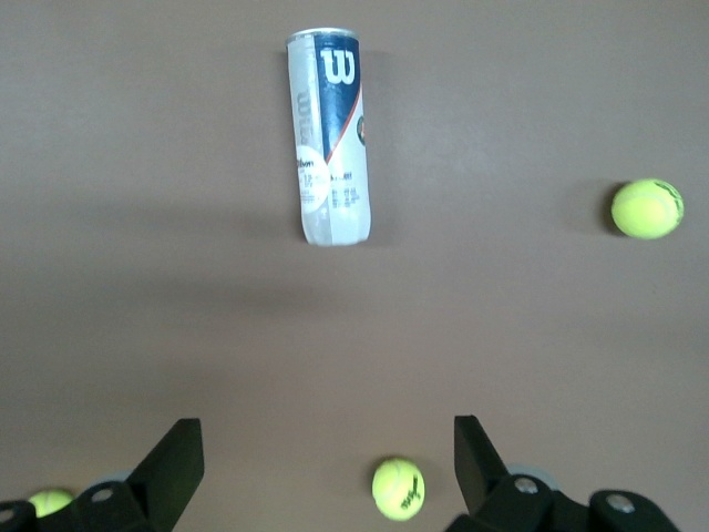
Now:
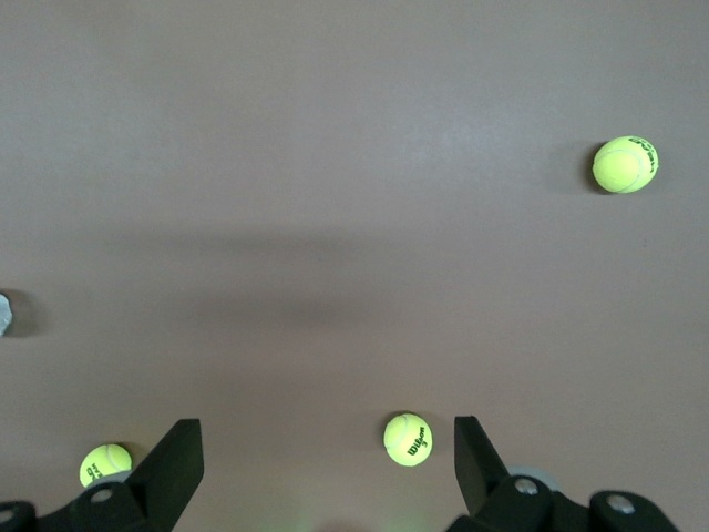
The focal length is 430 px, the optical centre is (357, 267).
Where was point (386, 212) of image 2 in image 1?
[389, 242]
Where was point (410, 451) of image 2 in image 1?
[402, 505]
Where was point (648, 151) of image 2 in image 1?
[675, 198]
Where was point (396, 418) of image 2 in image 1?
[386, 463]
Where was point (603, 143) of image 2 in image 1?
[624, 183]
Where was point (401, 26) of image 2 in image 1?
[420, 37]
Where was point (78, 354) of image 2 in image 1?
[17, 385]
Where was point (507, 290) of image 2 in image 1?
[513, 332]
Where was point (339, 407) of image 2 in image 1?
[323, 450]
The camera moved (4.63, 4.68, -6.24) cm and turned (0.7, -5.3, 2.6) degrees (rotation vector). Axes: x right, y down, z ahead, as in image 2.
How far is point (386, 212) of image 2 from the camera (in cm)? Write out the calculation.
In image 1: (389, 242)
Lens distortion: small
Without the rotation = (389, 242) rotated by (-0.7, 5.3, -2.6) degrees = (428, 245)
Parallax in x = 428 - 386 = 42 px
Pixels from centre = 428 - 357 = 71 px
Depth = (focal length * move right - pixels from centre * move ahead) / parallax = (430 * 4.63 - 71 * (-6.24)) / 42 = (1990.9 - (-443.04)) / 42 = 2433.94 / 42 = 58.0 cm
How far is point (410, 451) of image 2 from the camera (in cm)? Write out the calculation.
In image 1: (402, 505)
Lens distortion: small
Without the rotation = (402, 505) rotated by (-0.7, 5.3, -2.6) degrees = (454, 512)
Parallax in y = 512 - 451 = 61 px
Pixels from centre = 512 - 267 = 245 px
Depth = (focal length * move down - pixels from centre * move ahead) / parallax = (430 * 4.68 - 245 * (-6.24)) / 61 = (2012.4 - (-1528.8)) / 61 = 3541.2 / 61 = 58.1 cm
